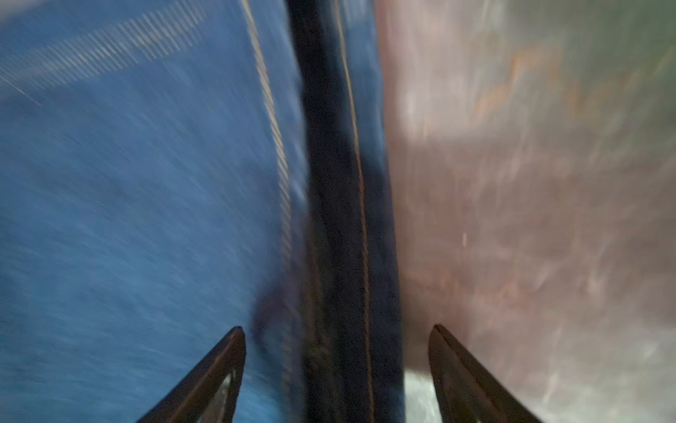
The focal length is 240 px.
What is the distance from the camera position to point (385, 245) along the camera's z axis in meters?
0.100

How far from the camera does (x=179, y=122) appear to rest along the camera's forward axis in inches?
3.94

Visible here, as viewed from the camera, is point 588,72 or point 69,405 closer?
point 588,72

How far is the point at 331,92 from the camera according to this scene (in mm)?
100

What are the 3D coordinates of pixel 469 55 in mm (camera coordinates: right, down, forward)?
(53, -54, 92)

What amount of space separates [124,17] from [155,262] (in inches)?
3.93

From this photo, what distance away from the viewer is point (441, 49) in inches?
3.67

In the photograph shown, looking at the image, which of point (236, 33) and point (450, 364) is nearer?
point (450, 364)

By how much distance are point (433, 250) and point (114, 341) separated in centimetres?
14.9

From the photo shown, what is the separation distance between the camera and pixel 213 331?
0.366ft

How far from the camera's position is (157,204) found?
0.104 meters

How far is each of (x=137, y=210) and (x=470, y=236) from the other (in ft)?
0.465

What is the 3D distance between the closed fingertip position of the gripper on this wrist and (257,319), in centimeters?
3.8

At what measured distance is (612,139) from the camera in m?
0.086

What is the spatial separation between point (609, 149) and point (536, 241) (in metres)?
0.039

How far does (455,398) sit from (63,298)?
169 mm

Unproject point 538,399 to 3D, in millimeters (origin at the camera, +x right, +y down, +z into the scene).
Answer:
(82, 72, 94)

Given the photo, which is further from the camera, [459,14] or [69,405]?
[69,405]

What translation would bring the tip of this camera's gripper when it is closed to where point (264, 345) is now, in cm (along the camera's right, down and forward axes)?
(-3.1, 1.0, 1.6)

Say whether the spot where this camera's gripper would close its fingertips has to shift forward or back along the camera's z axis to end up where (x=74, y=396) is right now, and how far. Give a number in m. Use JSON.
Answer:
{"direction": "forward", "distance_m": 0.018}

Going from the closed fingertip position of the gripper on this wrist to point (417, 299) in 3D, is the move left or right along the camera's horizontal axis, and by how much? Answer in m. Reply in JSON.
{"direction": "right", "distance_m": 0.036}

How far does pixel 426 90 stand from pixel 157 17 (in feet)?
0.379

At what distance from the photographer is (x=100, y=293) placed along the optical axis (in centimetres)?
10.9

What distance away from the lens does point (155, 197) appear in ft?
0.339

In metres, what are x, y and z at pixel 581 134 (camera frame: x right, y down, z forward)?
(0.091, -0.025, 0.087)
